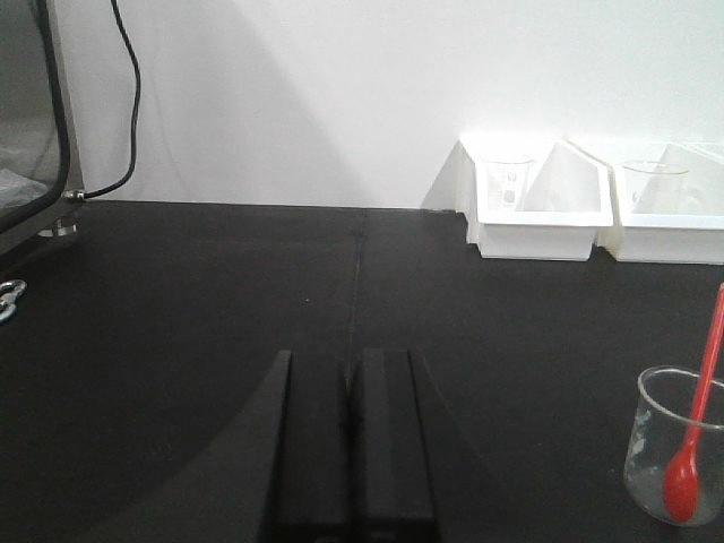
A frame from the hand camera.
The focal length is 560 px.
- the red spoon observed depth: 32 centimetres.
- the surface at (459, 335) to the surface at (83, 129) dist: 67 centimetres.
